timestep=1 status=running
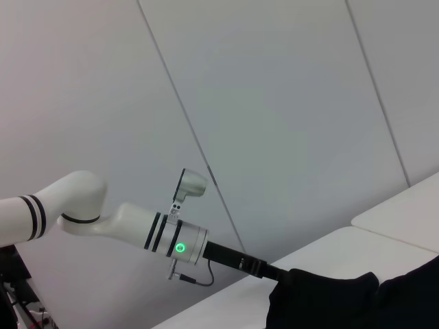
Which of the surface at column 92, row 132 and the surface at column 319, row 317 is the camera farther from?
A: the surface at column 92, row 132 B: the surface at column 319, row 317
A

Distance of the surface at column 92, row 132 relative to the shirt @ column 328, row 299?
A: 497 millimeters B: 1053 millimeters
A

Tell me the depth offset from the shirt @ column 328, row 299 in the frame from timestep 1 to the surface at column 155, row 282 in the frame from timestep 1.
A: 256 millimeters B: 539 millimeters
A

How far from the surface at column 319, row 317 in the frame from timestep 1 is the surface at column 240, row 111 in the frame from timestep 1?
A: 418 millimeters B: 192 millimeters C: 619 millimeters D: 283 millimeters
A

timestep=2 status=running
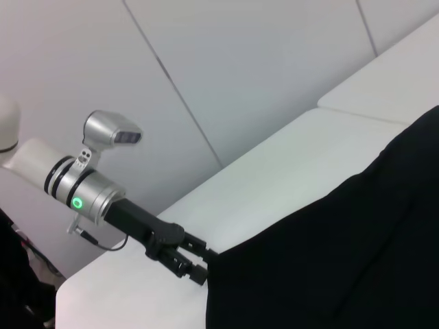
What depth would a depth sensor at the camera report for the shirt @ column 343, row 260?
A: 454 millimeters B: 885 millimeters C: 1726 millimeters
A

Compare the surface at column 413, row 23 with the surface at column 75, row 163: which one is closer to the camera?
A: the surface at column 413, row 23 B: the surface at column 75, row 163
B

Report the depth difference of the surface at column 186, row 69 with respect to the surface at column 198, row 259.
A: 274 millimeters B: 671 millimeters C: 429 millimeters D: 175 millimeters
D

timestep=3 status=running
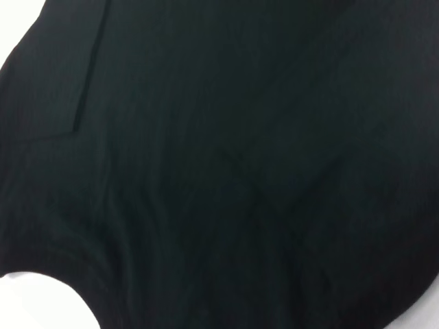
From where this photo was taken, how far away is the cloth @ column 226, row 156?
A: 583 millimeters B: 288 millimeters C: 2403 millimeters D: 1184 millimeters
B

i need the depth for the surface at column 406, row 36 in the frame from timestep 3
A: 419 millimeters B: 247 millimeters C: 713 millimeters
B

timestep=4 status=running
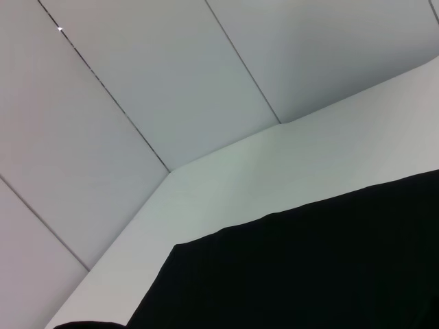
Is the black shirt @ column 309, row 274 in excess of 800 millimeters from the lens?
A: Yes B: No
B

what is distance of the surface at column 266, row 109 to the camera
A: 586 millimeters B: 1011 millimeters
B

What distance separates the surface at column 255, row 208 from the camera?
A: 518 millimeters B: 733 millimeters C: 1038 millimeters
B

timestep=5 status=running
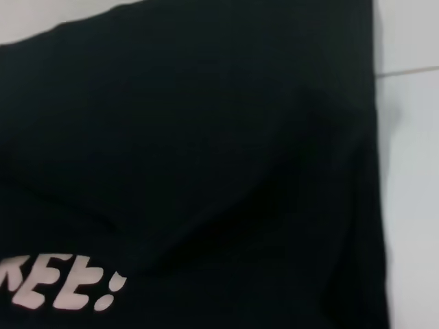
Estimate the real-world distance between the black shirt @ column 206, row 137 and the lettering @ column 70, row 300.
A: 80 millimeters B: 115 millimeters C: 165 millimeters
C

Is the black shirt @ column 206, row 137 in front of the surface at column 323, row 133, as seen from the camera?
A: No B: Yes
A

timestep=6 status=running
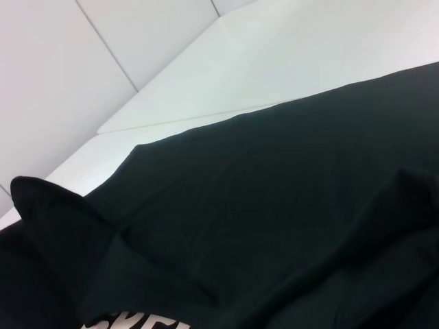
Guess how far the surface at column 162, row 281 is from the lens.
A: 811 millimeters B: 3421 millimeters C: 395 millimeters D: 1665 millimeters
C

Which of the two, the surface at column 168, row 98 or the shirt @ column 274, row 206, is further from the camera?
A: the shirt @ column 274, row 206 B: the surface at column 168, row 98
B

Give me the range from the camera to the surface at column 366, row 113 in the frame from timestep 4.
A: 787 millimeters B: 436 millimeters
A

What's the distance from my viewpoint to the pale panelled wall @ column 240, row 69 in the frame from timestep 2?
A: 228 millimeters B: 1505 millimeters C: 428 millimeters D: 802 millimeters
D

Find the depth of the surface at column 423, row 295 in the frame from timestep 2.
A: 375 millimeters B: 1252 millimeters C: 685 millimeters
A

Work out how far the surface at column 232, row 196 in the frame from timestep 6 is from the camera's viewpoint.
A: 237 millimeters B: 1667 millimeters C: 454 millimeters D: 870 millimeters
C

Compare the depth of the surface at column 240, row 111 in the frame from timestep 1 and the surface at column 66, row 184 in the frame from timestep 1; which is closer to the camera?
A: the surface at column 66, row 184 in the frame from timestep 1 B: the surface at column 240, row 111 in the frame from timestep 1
A

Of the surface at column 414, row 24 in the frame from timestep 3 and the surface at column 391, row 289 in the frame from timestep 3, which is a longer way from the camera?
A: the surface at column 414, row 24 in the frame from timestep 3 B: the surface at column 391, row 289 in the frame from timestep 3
A

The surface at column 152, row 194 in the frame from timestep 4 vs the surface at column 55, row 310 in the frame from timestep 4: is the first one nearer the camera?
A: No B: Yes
A

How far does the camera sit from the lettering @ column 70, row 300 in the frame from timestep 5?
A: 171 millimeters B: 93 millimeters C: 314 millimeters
C

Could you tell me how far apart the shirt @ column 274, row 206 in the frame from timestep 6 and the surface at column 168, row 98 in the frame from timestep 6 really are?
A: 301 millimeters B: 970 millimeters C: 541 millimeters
C

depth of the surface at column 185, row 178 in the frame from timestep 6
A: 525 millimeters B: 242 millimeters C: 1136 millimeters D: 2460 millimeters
A

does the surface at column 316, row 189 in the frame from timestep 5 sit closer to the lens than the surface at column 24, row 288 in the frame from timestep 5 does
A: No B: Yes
B

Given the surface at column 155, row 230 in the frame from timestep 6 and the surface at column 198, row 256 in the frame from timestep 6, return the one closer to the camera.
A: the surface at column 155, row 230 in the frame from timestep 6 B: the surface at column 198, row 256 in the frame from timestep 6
B

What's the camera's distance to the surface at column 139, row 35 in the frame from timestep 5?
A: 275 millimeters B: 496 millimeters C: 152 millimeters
B

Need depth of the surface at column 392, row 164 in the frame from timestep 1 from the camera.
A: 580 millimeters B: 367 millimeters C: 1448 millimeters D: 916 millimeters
D

